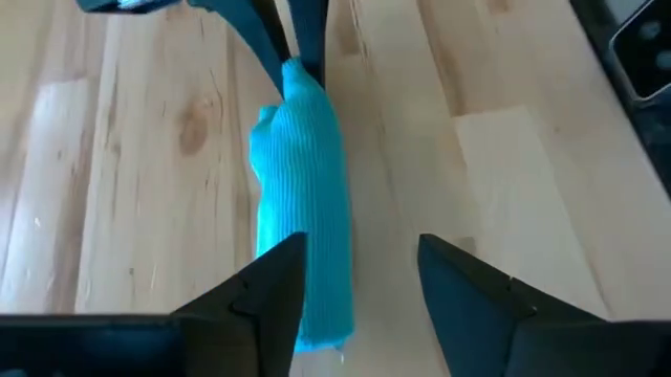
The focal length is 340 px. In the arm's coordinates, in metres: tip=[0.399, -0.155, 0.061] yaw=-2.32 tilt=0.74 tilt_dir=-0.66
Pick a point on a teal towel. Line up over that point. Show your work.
Teal towel: at (297, 153)
Where the gripper would land: (370, 279)
Gap right in the image ~ -0.029 m
Gap up in the image ~ 0.044 m
Image right, in the arm's axes = (cos(yaw), sin(yaw)) = (cos(-2.32), sin(-2.32)) = (-0.681, -0.732)
Image up, in the arm's axes = (-sin(yaw), cos(yaw)) = (0.732, -0.681)
Move = gap right * image right + gap up * image up = -0.029 * (-0.681, -0.732) + 0.044 * (0.732, -0.681) = (0.052, -0.009) m
New position = tip + move = (0.399, -0.155) + (0.052, -0.009) = (0.451, -0.164) m
Distance to move = sqrt(0.052**2 + (-0.009)**2) = 0.053 m
Lined up already (within 0.02 m)? 0.053 >= 0.02, so no
